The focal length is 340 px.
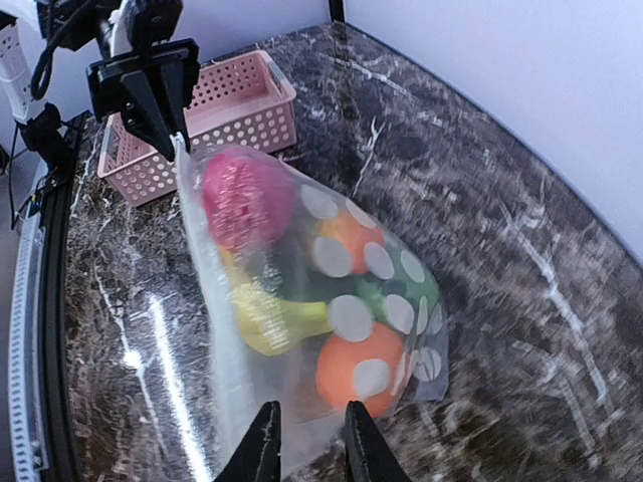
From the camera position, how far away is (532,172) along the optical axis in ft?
1.35

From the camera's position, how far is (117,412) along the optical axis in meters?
0.30

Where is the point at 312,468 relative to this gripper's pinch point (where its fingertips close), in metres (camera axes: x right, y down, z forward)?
(0.000, 0.147, 0.164)

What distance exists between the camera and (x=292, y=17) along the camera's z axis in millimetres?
789

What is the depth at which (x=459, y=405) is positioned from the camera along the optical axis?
0.27 metres

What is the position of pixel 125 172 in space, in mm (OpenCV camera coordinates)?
(-251, -93, 410)

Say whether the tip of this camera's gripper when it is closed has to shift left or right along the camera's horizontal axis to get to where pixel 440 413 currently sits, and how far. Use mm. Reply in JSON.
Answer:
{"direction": "right", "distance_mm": 116}

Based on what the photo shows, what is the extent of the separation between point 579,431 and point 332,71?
681 millimetres

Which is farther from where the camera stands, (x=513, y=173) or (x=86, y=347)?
(x=513, y=173)

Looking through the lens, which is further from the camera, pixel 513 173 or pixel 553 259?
pixel 513 173

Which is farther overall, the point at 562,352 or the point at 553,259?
the point at 553,259

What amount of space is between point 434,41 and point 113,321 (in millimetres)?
700

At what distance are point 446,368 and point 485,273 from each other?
11.5cm

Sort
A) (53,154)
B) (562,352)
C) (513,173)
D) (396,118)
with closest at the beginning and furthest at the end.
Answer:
(562,352)
(513,173)
(396,118)
(53,154)

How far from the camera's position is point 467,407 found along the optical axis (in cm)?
26.8

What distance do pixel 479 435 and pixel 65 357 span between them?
18.67 inches

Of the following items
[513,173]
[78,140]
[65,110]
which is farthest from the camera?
[65,110]

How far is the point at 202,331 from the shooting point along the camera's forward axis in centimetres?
34.8

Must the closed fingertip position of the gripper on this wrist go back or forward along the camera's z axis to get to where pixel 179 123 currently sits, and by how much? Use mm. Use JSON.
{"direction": "forward", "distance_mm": 152}

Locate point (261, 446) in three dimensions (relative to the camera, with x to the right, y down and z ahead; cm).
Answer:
(-1.1, 4.7, 6.9)

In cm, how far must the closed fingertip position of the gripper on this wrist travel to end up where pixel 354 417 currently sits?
1.7

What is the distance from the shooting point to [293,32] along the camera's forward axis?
30.22 inches

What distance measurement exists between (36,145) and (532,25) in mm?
865

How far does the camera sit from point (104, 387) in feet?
1.05

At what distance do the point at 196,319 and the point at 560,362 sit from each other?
0.39m

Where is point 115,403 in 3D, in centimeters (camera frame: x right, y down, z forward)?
(-21.7, 17.8, 30.8)

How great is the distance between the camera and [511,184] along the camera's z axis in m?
0.40
